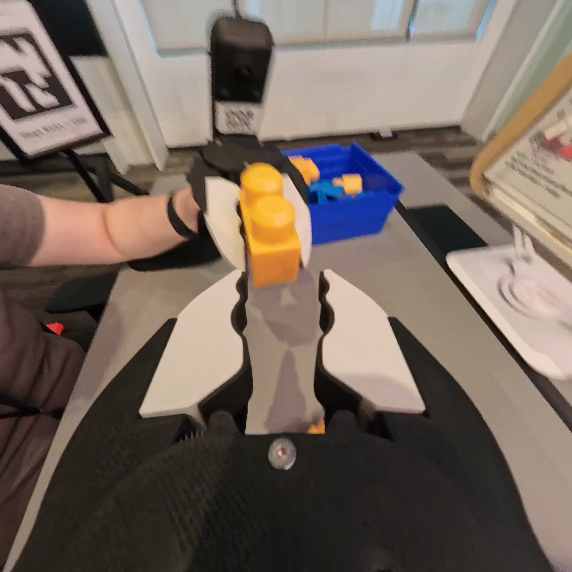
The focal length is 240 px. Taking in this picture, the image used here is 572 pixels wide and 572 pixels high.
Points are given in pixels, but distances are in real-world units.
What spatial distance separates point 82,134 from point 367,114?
2779 mm

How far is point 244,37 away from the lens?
15.8 cm

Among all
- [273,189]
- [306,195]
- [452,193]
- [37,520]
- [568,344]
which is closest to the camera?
[37,520]

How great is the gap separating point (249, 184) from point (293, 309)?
0.253 meters

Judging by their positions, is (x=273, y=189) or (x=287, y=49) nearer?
(x=273, y=189)

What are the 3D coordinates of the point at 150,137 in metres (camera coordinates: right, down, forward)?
(-1.214, -1.329, 2.147)

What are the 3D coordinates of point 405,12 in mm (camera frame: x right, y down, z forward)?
(1046, -2400, 2105)

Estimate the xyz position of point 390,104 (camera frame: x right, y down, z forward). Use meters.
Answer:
(1.105, -1.931, 2.548)

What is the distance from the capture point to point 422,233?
0.486 meters

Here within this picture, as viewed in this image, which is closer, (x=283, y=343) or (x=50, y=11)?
(x=283, y=343)

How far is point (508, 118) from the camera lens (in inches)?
103.78

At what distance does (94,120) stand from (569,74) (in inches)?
39.91

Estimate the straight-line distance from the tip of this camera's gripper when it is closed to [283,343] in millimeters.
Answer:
216

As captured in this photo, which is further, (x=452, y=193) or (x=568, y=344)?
(x=452, y=193)

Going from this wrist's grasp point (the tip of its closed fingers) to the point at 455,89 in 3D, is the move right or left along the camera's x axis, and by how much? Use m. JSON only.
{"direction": "right", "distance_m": 1.798}

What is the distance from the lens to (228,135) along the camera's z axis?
229 millimetres

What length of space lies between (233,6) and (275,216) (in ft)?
9.343

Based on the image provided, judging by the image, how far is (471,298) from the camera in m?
0.383

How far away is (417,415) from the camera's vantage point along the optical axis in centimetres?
6.1

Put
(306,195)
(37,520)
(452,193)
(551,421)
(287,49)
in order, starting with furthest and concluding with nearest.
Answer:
(287,49) → (452,193) → (551,421) → (306,195) → (37,520)

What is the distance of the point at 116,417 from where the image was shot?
6.0 cm

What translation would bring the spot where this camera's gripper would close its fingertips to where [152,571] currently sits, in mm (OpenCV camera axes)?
(-19, 50, -109)

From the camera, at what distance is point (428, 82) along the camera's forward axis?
2.460m

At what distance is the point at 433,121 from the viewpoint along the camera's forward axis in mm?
2747

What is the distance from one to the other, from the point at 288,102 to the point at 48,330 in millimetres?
2757

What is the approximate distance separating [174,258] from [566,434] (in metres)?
0.585

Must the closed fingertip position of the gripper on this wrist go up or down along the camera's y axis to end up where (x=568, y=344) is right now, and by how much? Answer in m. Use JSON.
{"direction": "down", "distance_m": 0.086}
